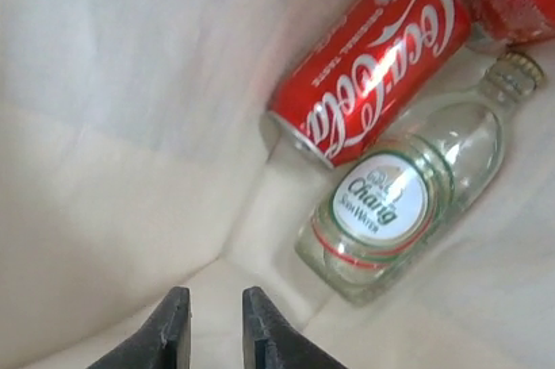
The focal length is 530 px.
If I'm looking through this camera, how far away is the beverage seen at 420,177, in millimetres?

291 millimetres

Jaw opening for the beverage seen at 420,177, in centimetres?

5.7 centimetres

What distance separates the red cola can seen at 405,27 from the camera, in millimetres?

277 millimetres

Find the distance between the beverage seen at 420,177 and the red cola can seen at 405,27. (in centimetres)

8.0 centimetres

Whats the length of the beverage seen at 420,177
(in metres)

0.170 metres

